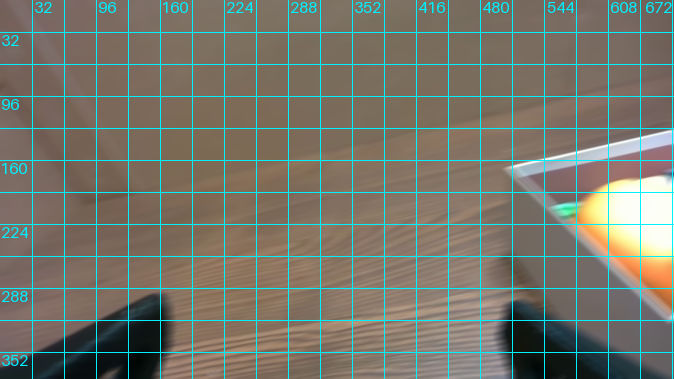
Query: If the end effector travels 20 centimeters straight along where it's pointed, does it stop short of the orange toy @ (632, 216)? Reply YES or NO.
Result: NO
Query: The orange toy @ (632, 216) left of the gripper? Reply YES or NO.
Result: NO
